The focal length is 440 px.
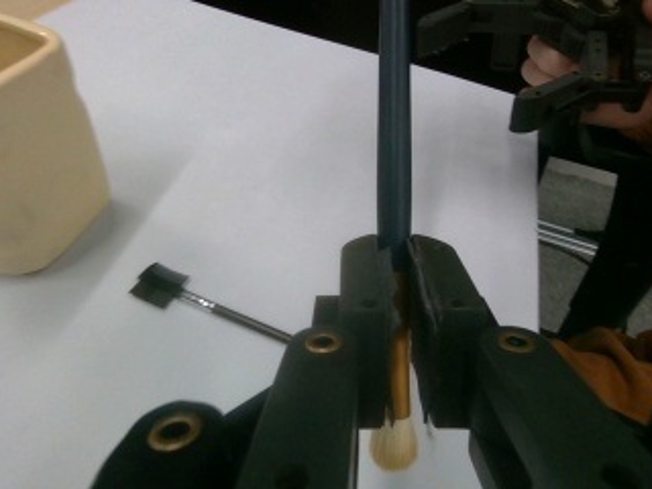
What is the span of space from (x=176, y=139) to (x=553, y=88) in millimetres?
268

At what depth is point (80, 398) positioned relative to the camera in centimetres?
21.9

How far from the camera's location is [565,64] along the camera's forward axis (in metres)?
0.271

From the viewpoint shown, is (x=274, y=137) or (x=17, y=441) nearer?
(x=17, y=441)

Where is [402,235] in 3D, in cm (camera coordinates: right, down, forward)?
(1.7, -0.2, 9.6)

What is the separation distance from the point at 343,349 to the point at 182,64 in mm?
423

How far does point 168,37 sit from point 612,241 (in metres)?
0.484

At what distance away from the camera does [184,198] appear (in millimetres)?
312

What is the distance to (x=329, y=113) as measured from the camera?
40.5 centimetres

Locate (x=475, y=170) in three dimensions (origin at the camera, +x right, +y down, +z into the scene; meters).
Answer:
(0.132, -0.065, 0.381)

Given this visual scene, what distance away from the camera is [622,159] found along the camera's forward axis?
32.5 centimetres

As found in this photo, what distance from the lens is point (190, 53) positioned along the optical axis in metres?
0.437

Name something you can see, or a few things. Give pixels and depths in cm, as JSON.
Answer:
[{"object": "long brush", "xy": [394, 131], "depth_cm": 9.7}]

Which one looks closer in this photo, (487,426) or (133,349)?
(487,426)

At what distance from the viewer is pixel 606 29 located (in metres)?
0.241

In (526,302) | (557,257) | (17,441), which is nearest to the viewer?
(17,441)

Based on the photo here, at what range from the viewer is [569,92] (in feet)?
0.729

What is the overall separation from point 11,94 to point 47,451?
6.16 inches
